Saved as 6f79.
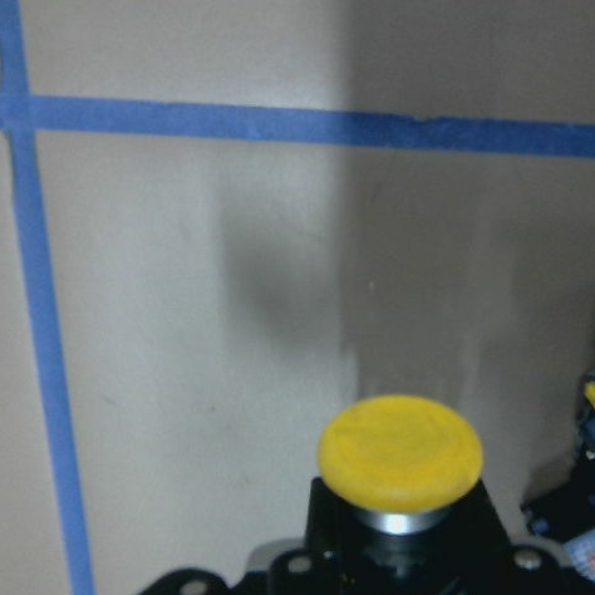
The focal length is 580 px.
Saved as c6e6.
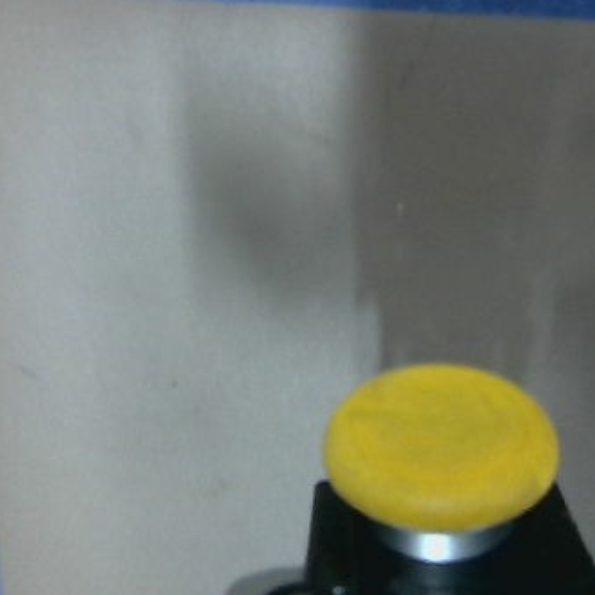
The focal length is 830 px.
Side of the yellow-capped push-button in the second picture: right.
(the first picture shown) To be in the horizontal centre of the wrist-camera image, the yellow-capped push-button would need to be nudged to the left.
